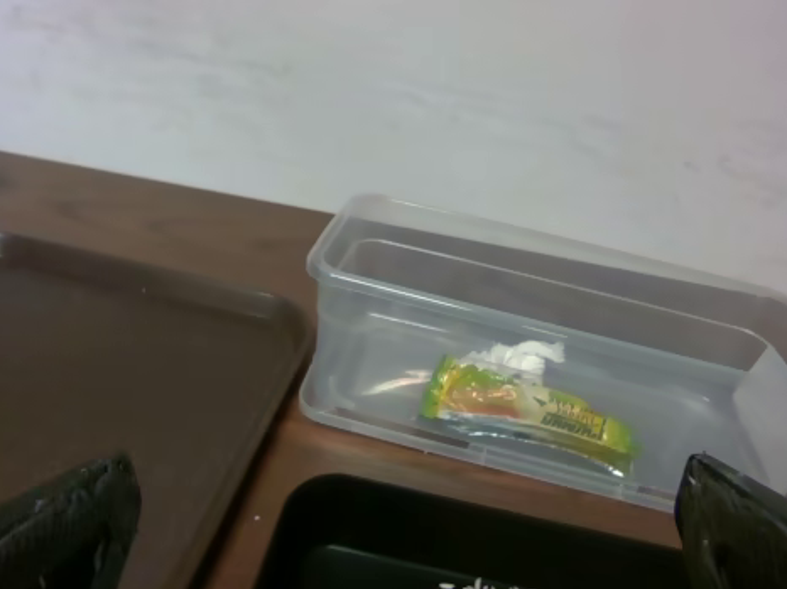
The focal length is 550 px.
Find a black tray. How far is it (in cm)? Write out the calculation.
Position in the image: (374, 540)
Edges: (272, 541), (634, 541)
Apparent span = 634 - 272 = 362 px
True span ≈ 16.3 cm
Depth = focal length * true span / apparent span = 550 * 16.3 / 362 = 24.8 cm
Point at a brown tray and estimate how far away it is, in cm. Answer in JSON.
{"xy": [58, 355], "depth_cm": 34.2}
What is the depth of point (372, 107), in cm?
55.8
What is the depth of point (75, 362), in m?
0.338
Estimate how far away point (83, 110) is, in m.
0.582
